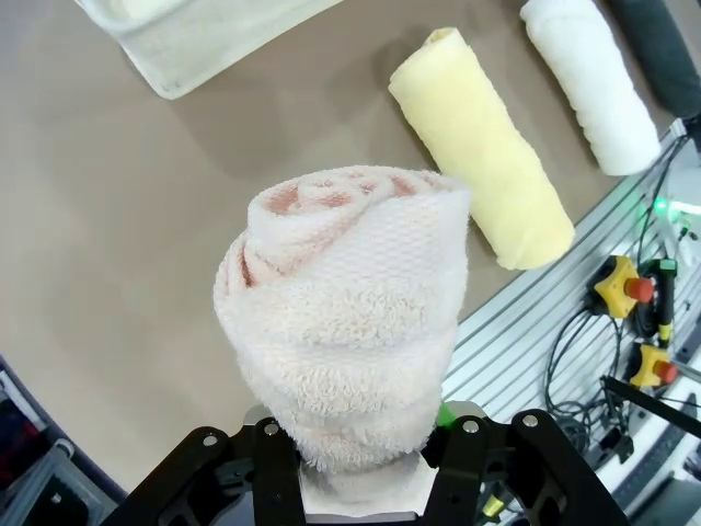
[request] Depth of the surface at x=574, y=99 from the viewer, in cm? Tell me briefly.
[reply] The camera is 34.5 centimetres from the surface at x=574, y=99.
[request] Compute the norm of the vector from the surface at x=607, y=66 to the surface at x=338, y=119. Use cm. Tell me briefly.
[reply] About 27.1 centimetres apart.
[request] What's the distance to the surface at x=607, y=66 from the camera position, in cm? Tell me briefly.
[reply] Close to 29.3 centimetres.
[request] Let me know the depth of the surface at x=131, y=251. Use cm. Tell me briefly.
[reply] It's about 30.8 centimetres away.
